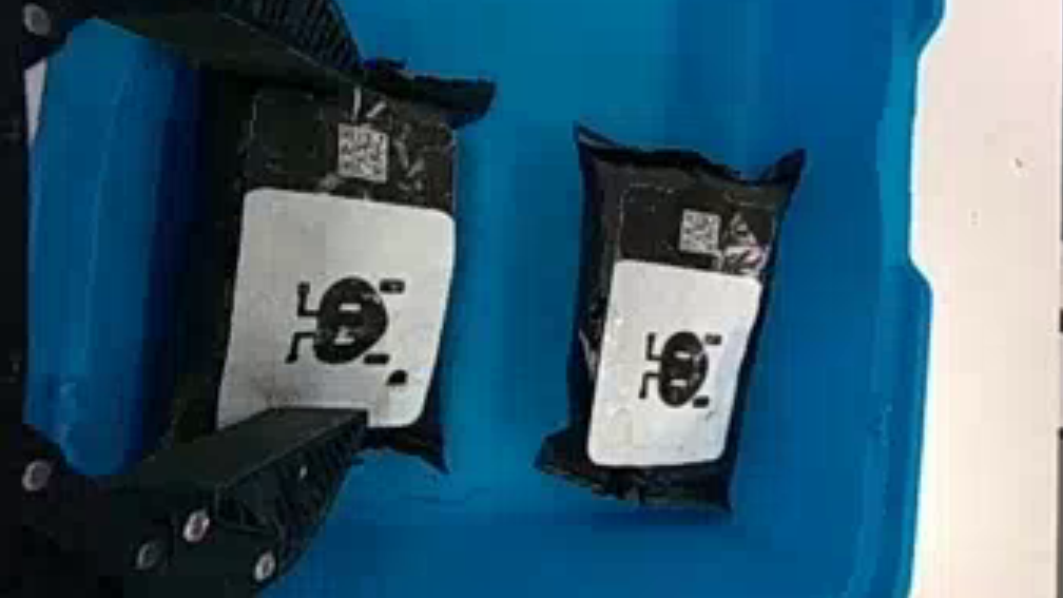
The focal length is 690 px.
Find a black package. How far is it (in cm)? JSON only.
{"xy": [681, 223], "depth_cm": 22.7}
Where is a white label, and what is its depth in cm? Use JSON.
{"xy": [681, 311], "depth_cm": 22.7}
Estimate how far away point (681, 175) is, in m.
0.229
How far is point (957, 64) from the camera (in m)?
0.335
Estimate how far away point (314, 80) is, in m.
0.163
